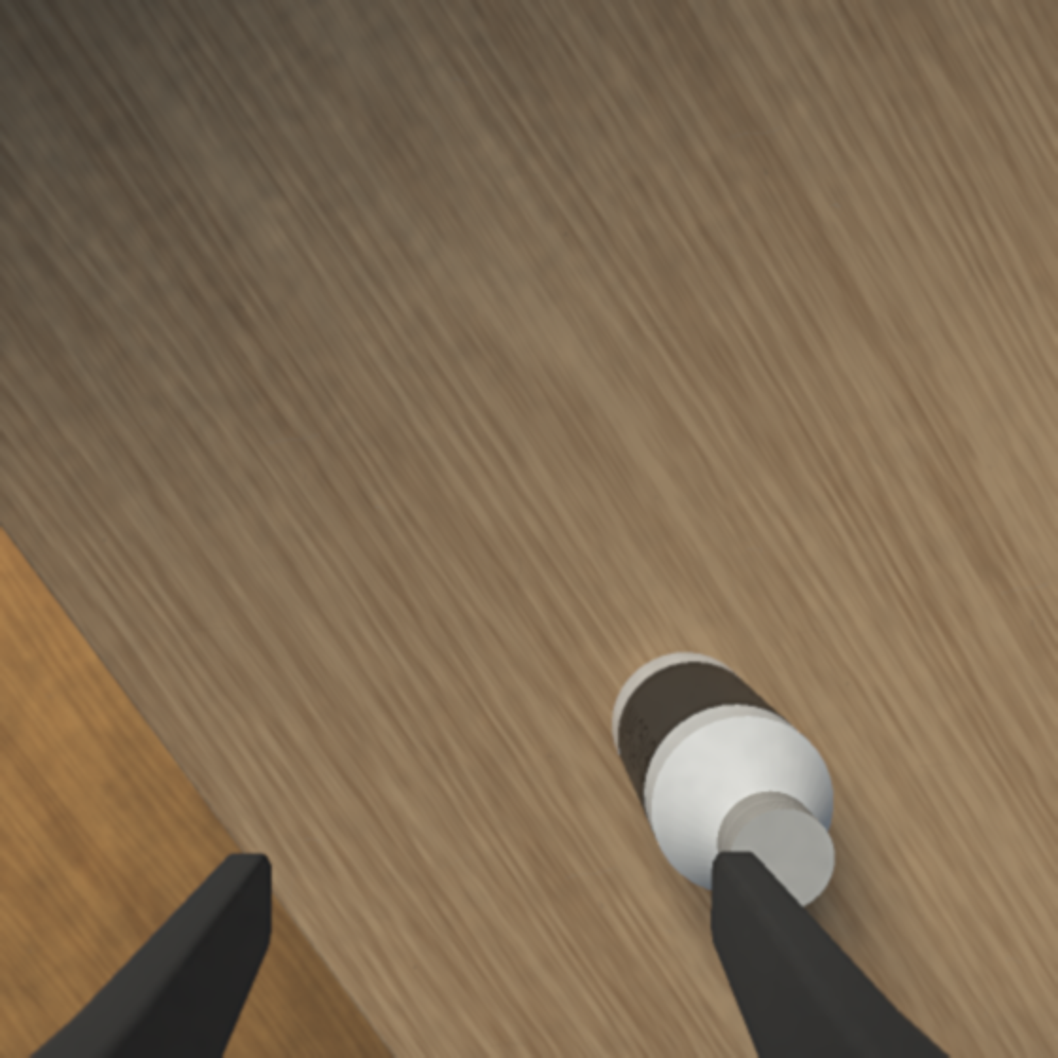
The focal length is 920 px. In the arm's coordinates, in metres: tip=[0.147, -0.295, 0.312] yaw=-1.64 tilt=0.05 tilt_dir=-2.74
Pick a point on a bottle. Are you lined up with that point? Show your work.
Bottle: at (724, 773)
Going straight down, the gripper lands at: (483, 613)
Error right in the image ≈ 0.072 m
Error up in the image ≈ -0.029 m
Image right, in the arm's axes = (cos(yaw), sin(yaw)) = (cos(-1.64), sin(-1.64)) = (-0.069, -0.998)
Image up, in the arm's axes = (-sin(yaw), cos(yaw)) = (0.998, -0.069)
Move = error right × image right + error up × image up = 0.072 × (-0.069, -0.998) + (-0.029) × (0.998, -0.069) = (-0.034, -0.070) m
Goal = tip + move = (0.147, -0.295) + (-0.034, -0.070) = (0.113, -0.365) m
Distance to move = √((-0.034)² + (-0.070)²) = 0.078 m
Lined up (within 0.02 m)? 0.078 ≥ 0.02, so no
